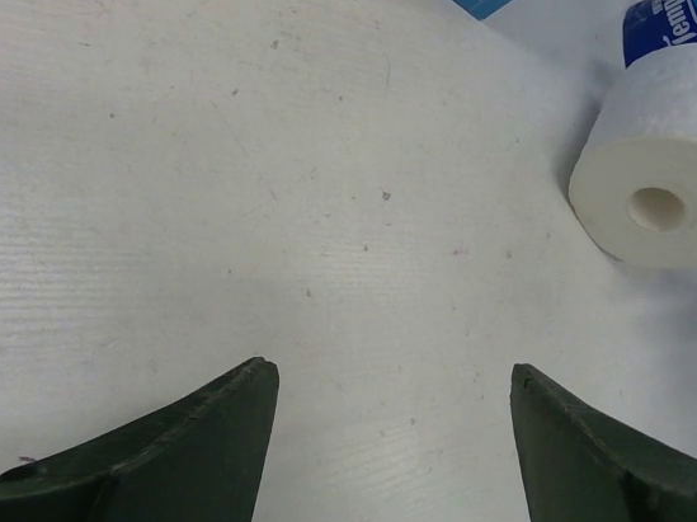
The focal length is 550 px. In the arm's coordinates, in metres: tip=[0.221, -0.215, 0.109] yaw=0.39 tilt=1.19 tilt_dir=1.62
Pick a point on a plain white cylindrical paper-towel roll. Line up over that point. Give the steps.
Plain white cylindrical paper-towel roll: pixel (672, 164)
Where the gripper would land: (243, 384)
Error right in the image ≈ 0.214 m
Error up in the image ≈ 0.133 m
Image right, in the arm's axes = (cos(yaw), sin(yaw)) = (cos(0.39), sin(0.39)) = (0.925, 0.380)
Image up, in the arm's axes = (-sin(yaw), cos(yaw)) = (-0.380, 0.925)
Move = error right × image right + error up × image up = 0.214 × (0.925, 0.380) + 0.133 × (-0.380, 0.925) = (0.147, 0.204) m
New position = tip + move = (0.221, -0.215) + (0.147, 0.204) = (0.368, -0.011) m
Length of the move = √(0.147² + 0.204²) = 0.251 m
Already lined up (within 0.02 m)? 0.251 ≥ 0.02, so no
